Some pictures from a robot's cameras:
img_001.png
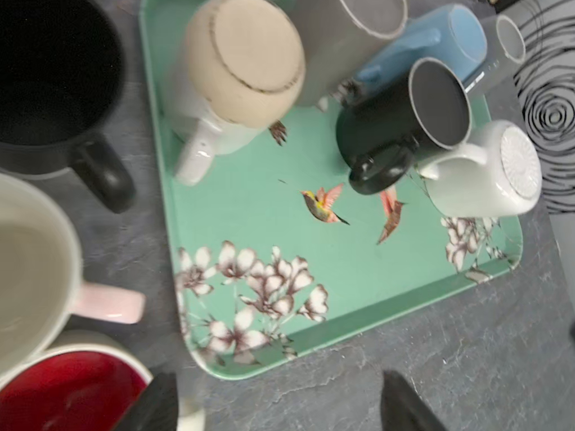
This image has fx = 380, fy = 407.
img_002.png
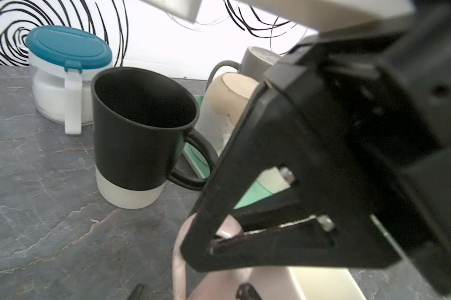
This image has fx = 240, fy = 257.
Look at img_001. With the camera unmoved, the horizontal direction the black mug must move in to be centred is left.
